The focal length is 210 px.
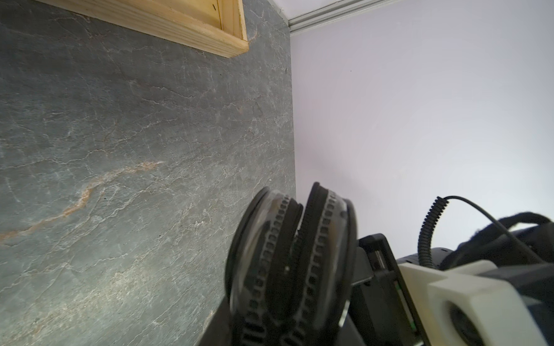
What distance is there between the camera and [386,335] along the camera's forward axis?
0.120m

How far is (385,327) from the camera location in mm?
120

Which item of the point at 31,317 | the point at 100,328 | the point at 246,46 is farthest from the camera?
the point at 246,46

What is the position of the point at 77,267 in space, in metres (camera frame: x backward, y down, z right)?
(-0.219, 0.094, -0.212)

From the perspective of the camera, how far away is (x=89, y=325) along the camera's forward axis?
228 mm

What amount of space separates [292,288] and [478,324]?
0.238 feet

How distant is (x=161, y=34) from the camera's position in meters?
0.295

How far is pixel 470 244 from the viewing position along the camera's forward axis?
0.164m

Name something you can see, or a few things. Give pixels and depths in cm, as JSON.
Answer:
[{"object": "pouch", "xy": [290, 268], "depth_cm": 6.8}]

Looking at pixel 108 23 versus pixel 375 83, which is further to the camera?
pixel 375 83

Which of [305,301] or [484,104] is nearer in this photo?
[305,301]

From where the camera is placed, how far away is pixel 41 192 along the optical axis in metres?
0.196

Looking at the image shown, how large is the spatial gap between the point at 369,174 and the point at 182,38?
2.036 ft

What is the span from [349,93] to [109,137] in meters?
0.659

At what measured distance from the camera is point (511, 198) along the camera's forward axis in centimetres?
56.7

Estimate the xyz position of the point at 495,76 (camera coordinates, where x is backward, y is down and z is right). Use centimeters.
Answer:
(-55.3, -23.4, 56.5)

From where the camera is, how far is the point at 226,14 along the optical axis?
0.395 meters

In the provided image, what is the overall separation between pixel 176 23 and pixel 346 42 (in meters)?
0.583
